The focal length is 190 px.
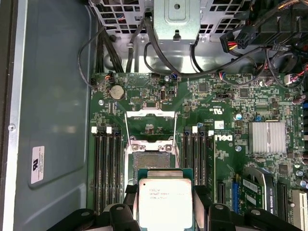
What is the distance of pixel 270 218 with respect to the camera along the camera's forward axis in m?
0.096

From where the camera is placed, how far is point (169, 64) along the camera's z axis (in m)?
0.231

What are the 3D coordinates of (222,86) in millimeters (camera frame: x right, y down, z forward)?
(98, -45, 272)

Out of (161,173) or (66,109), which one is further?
(66,109)

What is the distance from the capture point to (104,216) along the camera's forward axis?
10.4cm

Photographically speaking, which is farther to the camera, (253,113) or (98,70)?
(98,70)

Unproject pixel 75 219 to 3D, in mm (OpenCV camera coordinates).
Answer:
(-39, 51, 95)

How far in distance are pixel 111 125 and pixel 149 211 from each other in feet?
0.498

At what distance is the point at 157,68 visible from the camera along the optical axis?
291 millimetres

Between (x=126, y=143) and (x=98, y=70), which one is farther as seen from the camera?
(x=98, y=70)

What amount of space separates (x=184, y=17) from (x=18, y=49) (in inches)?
6.04

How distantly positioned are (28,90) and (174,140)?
18.2 cm

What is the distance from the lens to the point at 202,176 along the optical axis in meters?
0.259

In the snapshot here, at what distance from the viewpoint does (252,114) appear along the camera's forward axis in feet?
0.876

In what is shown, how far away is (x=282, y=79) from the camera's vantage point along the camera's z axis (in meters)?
0.269

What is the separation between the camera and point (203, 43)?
29.1 centimetres

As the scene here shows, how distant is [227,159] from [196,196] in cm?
14.7
